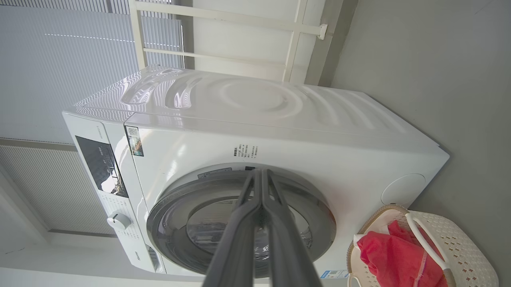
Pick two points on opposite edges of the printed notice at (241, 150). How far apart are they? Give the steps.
Real size: about 5.2 cm
Endpoints: (233, 149), (257, 152)
Size in the image = sqrt((257 - 233)^2 + (152 - 149)^2) = 24 px
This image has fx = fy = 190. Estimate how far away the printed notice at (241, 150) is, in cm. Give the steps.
Distance from the camera = focal length * real size / size in the image = 190 * 5.2 / 24 = 41.2 cm
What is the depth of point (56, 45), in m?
1.238
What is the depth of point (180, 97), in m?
0.529
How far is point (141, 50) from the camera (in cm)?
113.0
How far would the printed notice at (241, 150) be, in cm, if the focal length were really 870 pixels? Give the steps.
Distance from the camera = focal length * real size / size in the image = 870 * 5.2 / 24 = 188.5 cm
